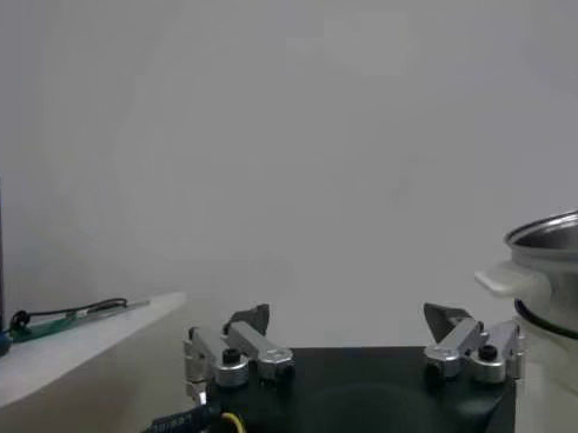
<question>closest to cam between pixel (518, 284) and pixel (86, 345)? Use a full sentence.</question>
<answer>Of pixel (518, 284) and pixel (86, 345), the one in front from the camera's view is pixel (518, 284).</answer>
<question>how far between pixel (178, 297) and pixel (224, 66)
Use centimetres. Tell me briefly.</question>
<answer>The estimated distance from pixel (224, 66) to pixel (178, 297) is 41.3 centimeters.</answer>
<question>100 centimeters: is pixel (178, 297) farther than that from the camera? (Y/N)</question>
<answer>N.</answer>
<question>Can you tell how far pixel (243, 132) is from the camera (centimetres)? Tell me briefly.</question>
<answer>The depth at pixel (243, 132) is 71.3 centimeters.</answer>
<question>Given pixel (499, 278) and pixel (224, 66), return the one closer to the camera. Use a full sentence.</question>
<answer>Looking at pixel (499, 278) and pixel (224, 66), what sits nearer the lens is pixel (499, 278).</answer>
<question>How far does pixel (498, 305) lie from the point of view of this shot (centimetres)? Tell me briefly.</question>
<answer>Along the camera's viewing axis, pixel (498, 305) is 64.1 centimeters out.</answer>
